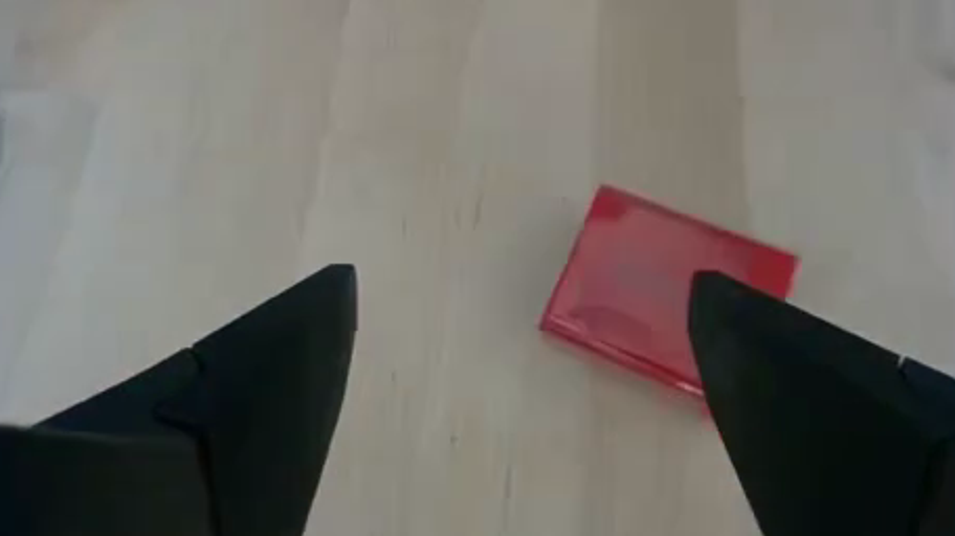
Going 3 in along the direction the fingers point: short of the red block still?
no
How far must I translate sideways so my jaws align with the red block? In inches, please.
right by 1.8
